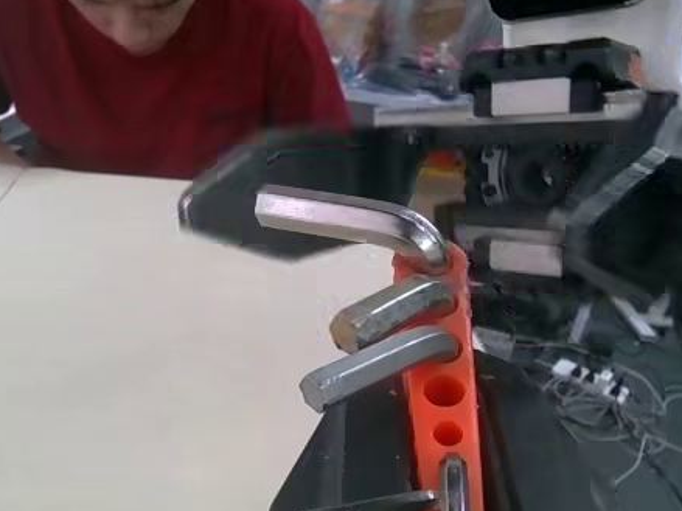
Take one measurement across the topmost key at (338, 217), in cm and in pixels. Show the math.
Actual size ≈ 2.8 cm
Endpoints: (256, 196), (450, 247)
Size in pixels = √((450 − 256)² + (247 − 196)²) = 201 px
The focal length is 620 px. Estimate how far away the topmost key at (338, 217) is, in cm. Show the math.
Depth = focal length × actual size / size in pixels = 620 × 2.8 / 201 = 8.6 cm
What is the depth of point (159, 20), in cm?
69.7
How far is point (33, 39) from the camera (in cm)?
74.2
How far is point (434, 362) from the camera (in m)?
0.071
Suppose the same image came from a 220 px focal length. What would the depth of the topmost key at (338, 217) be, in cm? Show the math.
Depth = focal length × actual size / size in pixels = 220 × 2.8 / 201 = 3.1 cm
